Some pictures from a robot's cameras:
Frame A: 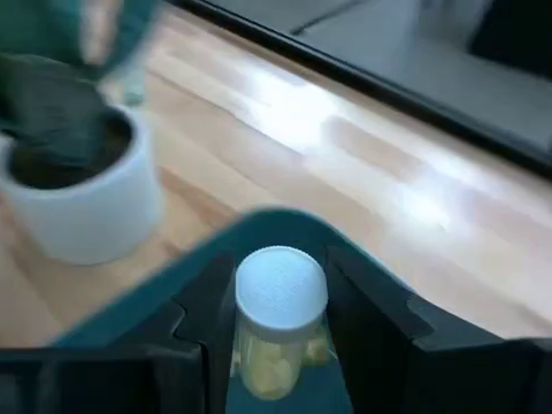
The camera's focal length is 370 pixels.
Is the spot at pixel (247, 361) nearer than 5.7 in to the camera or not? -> Yes.
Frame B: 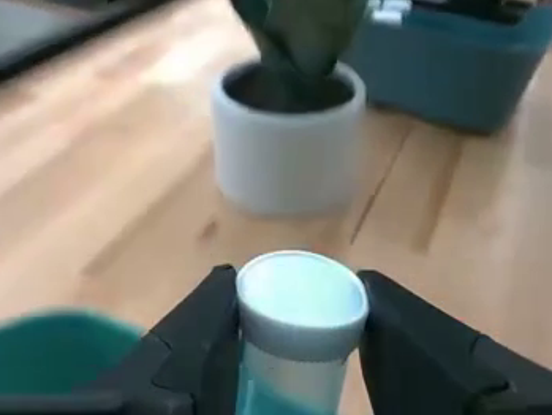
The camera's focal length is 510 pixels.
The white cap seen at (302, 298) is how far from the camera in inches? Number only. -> 3.7
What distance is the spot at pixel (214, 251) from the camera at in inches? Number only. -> 12.1
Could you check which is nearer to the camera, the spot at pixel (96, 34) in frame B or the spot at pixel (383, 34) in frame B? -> spot at pixel (383, 34) in frame B
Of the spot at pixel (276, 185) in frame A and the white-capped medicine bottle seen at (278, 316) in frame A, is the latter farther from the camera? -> No.
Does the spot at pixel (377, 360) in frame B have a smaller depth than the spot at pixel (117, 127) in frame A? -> Yes.
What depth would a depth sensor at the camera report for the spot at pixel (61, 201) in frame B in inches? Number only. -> 13.3
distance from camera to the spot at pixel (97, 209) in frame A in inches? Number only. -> 8.7
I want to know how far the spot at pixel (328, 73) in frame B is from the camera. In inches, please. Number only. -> 12.4
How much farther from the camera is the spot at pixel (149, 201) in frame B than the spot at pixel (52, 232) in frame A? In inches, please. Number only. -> 4.5
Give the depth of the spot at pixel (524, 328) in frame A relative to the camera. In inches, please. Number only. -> 9.9
